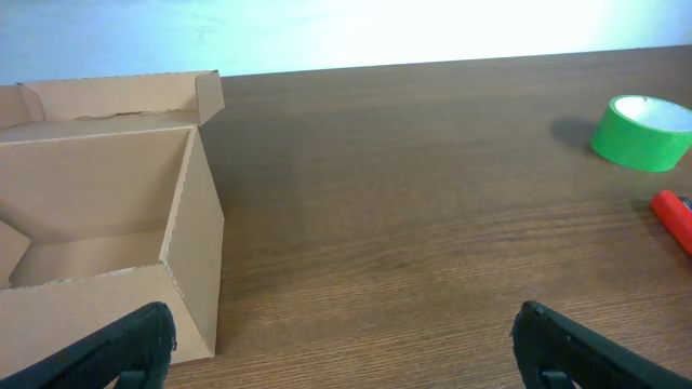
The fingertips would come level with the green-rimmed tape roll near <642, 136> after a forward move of 29.4 centimetres.
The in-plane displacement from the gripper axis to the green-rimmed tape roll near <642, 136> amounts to 31.8 centimetres right and 3.5 centimetres down.
